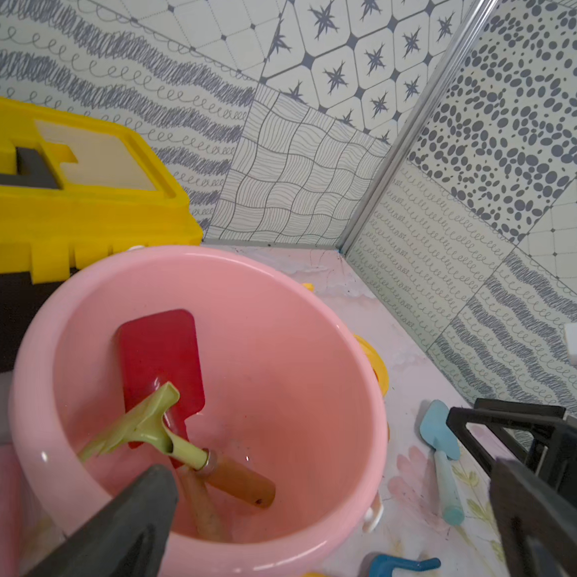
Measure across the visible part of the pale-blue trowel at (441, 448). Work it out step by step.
Physical size ≈ 17.7 cm
Edge pixels: (430, 404), (461, 523)
Apparent size = √((461 − 430)² + (523 − 404)²) = 123 px
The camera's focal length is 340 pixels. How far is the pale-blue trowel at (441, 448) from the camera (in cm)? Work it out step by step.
Distance from the camera = focal length × physical size ÷ apparent size = 340 × 17.7 ÷ 123 = 48.9 cm
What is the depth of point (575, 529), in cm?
6.8
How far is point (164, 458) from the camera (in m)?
0.292
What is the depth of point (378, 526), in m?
0.382
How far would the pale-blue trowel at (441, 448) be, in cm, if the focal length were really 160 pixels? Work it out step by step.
Distance from the camera = focal length × physical size ÷ apparent size = 160 × 17.7 ÷ 123 = 23.0 cm
